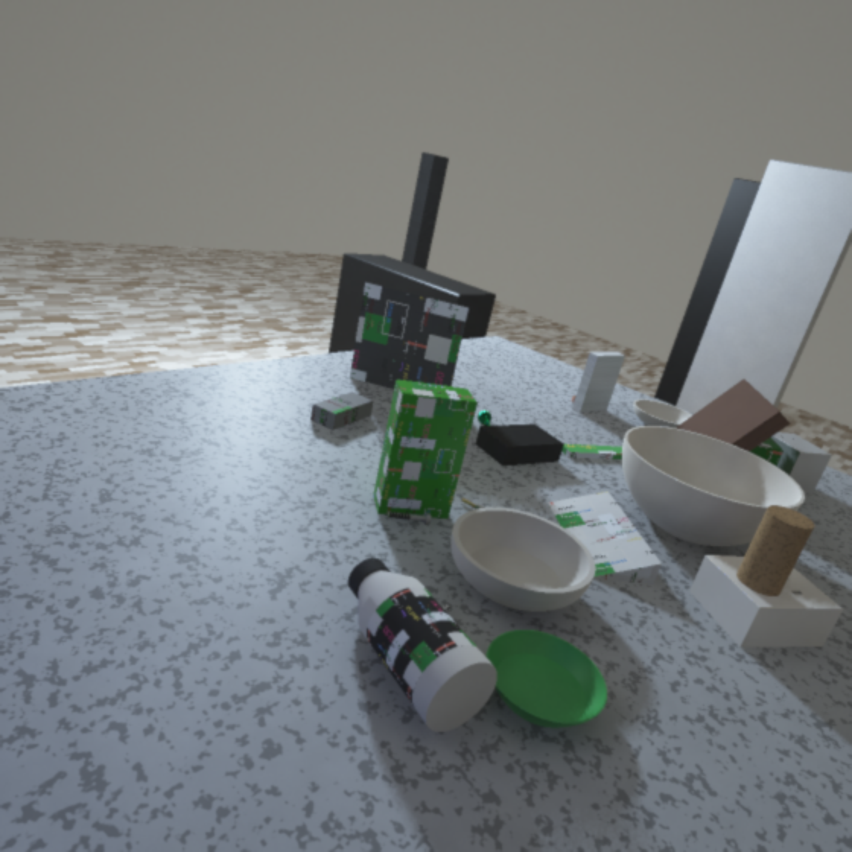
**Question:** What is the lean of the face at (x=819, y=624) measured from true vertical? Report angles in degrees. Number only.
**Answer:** 0

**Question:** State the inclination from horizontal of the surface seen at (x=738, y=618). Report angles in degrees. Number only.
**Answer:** 90

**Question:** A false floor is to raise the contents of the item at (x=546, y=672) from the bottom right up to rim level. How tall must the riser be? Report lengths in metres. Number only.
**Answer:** 0.013

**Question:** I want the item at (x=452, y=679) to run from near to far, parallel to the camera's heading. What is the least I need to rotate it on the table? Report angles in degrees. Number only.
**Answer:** 38

